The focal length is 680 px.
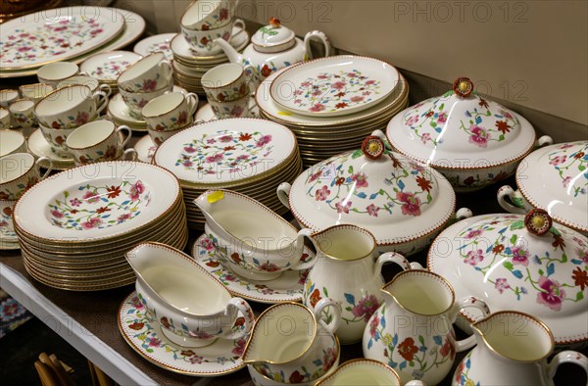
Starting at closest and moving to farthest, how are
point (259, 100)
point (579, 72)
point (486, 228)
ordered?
point (486, 228) → point (579, 72) → point (259, 100)

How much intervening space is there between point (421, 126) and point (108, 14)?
4.59ft

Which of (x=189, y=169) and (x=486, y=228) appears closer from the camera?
(x=486, y=228)

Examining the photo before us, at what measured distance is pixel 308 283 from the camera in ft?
3.51

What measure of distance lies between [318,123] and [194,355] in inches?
23.8

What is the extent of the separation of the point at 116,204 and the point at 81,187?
0.30 ft

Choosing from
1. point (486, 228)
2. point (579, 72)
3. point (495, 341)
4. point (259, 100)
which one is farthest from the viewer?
point (259, 100)

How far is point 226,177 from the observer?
4.44 feet

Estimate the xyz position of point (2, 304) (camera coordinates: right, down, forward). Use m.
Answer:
(-1.08, 0.41, 2.51)

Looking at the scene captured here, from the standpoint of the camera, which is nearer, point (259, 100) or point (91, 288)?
point (91, 288)

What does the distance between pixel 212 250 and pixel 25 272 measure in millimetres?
373

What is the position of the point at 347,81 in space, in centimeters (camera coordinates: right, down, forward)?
(13, -27, 163)

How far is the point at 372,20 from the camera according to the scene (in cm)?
167

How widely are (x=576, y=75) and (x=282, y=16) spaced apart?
862 mm

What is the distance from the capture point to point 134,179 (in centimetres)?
138

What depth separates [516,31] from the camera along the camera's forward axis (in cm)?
140

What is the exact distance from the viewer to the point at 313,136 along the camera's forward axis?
1.49 meters

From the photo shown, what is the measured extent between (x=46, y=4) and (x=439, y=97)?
5.67ft

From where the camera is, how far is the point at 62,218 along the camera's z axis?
4.31ft

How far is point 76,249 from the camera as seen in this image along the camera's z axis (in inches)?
47.3

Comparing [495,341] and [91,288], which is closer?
[495,341]

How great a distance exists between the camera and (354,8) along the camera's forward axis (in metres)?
1.70

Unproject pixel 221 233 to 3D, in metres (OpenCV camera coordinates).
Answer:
(-0.13, 0.07, 1.18)
